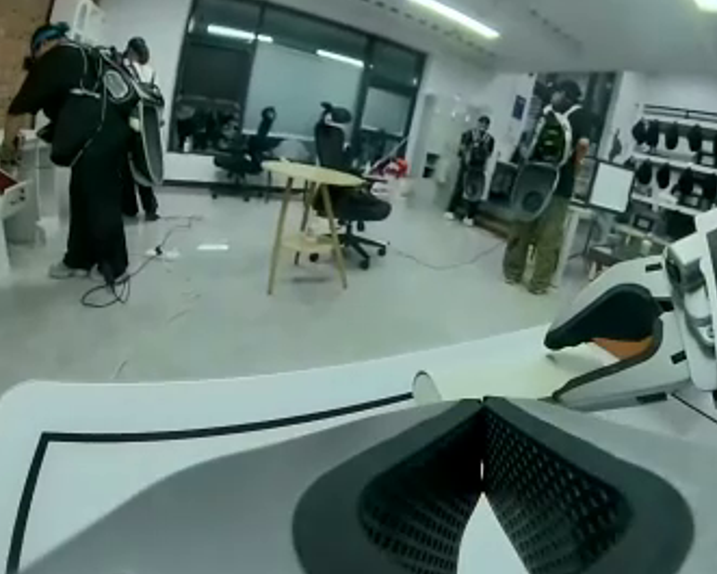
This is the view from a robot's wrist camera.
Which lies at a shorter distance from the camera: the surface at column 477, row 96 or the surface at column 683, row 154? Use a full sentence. When the surface at column 477, row 96 and the surface at column 683, row 154 are compared by distance to the camera, the closer is the surface at column 683, row 154.
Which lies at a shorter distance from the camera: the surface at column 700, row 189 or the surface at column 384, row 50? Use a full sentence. When the surface at column 700, row 189 and the surface at column 384, row 50 are compared by distance to the camera, the closer is the surface at column 700, row 189.
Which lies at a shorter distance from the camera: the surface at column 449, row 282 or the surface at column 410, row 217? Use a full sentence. When the surface at column 449, row 282 and the surface at column 410, row 217 are compared by distance to the camera, the closer is the surface at column 449, row 282.
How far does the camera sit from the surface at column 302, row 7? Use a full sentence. In this image, the depth of the surface at column 302, row 7 is roughly 3.67 m.
